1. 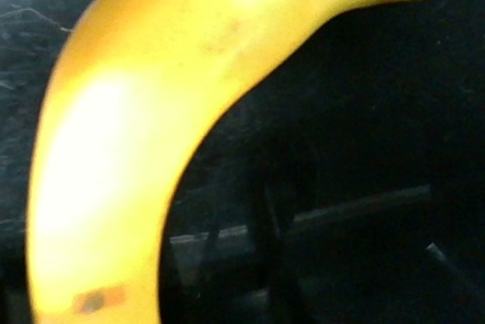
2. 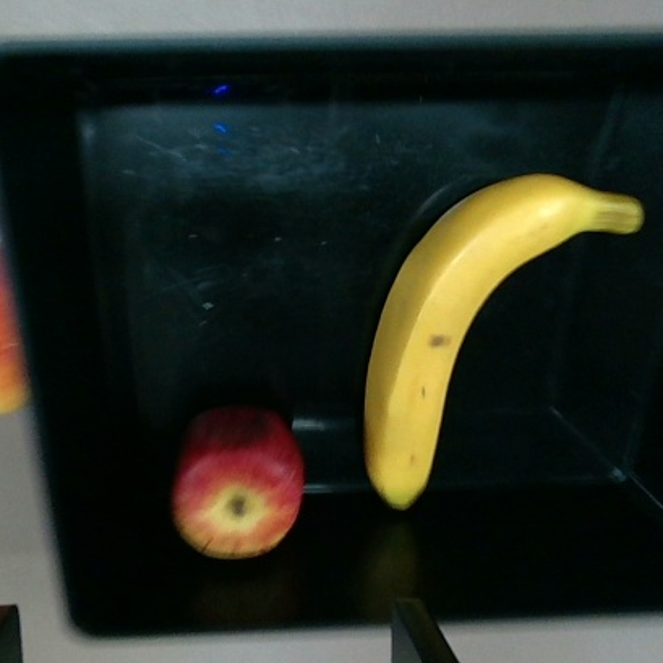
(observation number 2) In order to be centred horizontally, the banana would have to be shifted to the left.
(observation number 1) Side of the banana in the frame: left.
